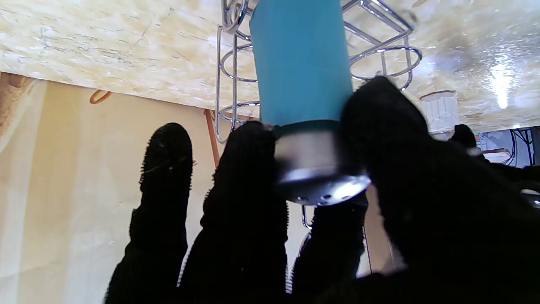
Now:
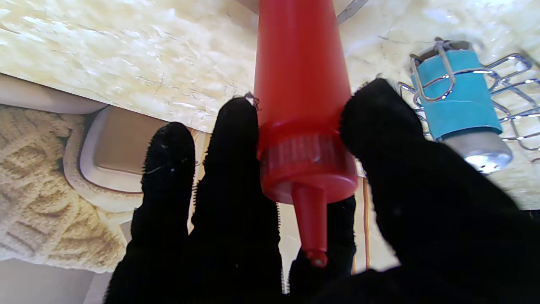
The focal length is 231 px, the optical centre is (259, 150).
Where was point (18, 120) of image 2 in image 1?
out of view
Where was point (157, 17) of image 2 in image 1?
out of view
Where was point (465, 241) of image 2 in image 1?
on the gripper
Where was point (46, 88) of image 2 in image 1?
out of view
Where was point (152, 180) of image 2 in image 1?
on the gripper
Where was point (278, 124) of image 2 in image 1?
moved
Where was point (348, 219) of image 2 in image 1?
on the gripper
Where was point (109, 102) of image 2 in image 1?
out of view
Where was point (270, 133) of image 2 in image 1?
moved
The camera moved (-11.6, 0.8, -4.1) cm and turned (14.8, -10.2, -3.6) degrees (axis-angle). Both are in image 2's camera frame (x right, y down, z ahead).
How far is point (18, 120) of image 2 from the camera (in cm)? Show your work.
In image 1: out of view, so can't triangulate
Estimated depth ≈ 23.9 cm
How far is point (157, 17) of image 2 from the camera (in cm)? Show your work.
In image 1: out of view, so can't triangulate
Estimated depth ≈ 18.1 cm
